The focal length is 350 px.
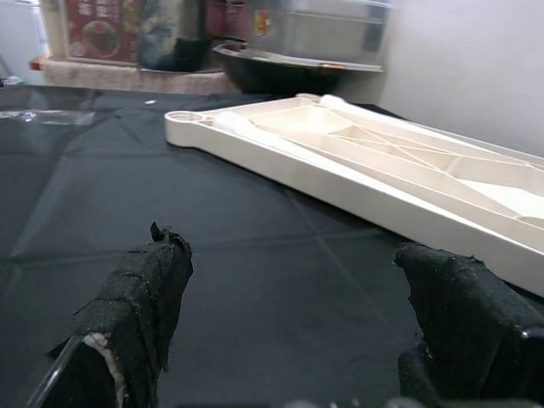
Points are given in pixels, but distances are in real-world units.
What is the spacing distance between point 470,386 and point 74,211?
30.5 centimetres

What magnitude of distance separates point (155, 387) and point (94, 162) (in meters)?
0.357

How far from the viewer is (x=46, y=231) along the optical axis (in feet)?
0.862

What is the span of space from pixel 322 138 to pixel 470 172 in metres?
0.200

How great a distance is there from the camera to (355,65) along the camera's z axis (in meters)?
0.772

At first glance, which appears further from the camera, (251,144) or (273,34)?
(273,34)

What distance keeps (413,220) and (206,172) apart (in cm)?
22.5

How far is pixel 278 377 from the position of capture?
179 mm

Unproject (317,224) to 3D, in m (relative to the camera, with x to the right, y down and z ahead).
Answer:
(0.039, 0.018, 0.325)

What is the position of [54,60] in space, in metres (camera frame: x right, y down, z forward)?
(-0.557, -0.365, 0.866)

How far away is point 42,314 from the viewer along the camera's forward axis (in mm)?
197

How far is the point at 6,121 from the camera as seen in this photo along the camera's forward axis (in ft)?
1.485

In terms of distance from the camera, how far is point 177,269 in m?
0.090

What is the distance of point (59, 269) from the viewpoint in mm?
229

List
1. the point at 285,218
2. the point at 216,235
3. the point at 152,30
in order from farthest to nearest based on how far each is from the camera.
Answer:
the point at 152,30
the point at 285,218
the point at 216,235

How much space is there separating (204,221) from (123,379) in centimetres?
24.1

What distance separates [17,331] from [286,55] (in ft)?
2.281

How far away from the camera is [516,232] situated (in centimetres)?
28.9

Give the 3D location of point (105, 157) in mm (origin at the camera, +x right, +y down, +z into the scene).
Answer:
(-193, -54, 392)

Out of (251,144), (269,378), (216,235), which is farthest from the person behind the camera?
(251,144)

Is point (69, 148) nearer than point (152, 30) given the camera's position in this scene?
Yes

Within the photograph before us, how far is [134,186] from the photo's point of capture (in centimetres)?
34.1

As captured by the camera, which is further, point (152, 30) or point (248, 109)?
point (152, 30)
